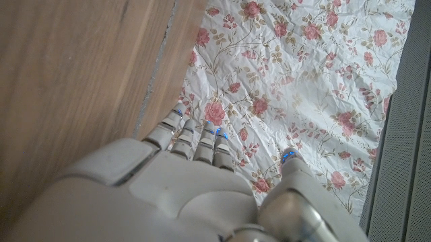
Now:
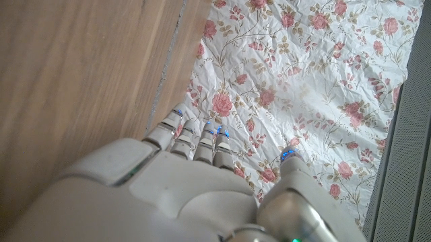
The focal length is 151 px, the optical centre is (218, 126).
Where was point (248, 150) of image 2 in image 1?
[241, 160]
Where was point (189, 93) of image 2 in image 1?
[181, 101]
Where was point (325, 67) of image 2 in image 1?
[318, 77]
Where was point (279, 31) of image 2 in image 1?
[272, 41]
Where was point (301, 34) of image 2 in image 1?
[294, 44]
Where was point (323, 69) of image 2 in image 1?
[316, 79]
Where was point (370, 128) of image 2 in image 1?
[362, 137]
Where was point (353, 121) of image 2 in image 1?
[345, 130]
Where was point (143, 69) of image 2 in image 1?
[124, 85]
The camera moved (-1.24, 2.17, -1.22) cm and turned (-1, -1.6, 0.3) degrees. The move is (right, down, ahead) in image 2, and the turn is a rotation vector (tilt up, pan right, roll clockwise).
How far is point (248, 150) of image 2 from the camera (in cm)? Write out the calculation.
Match in image 1: (241, 160)
Lens distortion: small
Without the rotation = (241, 160) rotated by (1, 1.6, -0.3) degrees = (245, 157)
Parallax in y = 157 - 150 = 7 px, too small to triangulate
Depth by eye ≈ 56.6 cm
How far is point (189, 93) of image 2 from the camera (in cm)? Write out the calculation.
Match in image 1: (181, 101)
Lens distortion: small
Without the rotation = (181, 101) rotated by (1, 1.6, -0.3) degrees = (185, 99)
Parallax in y = 99 - 93 = 6 px, too small to triangulate
Depth by eye ≈ 55.5 cm
